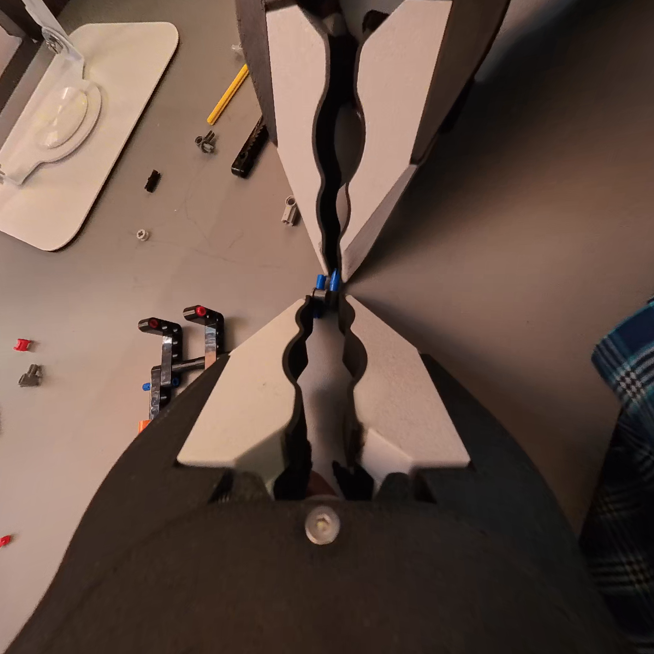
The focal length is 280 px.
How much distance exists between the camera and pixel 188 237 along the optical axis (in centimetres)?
19.5

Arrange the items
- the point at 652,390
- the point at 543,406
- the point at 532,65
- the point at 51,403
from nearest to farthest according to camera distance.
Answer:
the point at 652,390, the point at 543,406, the point at 532,65, the point at 51,403

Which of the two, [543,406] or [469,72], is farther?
[543,406]

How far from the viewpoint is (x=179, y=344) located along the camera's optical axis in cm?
17.4

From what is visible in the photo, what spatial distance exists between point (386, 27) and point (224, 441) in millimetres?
128

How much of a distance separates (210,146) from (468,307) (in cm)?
20.1

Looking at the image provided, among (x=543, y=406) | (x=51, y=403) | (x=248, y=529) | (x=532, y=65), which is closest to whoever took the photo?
(x=248, y=529)

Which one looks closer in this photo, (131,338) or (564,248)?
(564,248)

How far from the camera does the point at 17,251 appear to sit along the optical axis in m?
0.25

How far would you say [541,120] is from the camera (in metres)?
0.15

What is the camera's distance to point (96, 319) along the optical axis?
0.663ft

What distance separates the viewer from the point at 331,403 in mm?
144

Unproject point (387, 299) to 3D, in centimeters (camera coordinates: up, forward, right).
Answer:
(1.4, 14.8, 3.1)

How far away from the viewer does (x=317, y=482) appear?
13.8 centimetres

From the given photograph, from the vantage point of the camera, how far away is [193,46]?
0.784 ft

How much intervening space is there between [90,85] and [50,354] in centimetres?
24.1

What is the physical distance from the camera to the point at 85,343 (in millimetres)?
200

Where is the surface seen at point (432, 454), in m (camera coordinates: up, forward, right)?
(-0.029, 0.064, 0.024)

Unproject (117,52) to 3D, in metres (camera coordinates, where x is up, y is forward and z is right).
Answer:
(0.255, 0.263, -0.194)

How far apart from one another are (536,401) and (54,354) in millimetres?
300

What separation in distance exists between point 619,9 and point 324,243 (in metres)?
0.20

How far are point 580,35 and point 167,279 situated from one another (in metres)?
0.27

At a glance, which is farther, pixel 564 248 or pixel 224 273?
pixel 224 273
